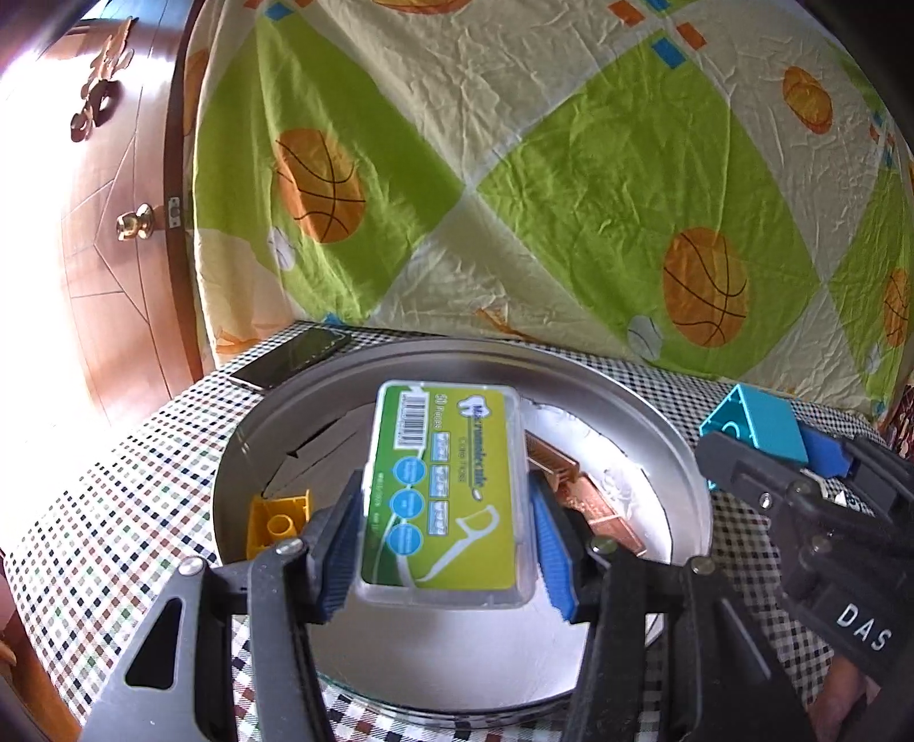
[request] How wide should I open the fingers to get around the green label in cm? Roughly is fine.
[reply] 4
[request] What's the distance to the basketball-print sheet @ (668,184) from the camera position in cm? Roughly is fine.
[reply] 29
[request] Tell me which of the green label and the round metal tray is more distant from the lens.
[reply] round metal tray
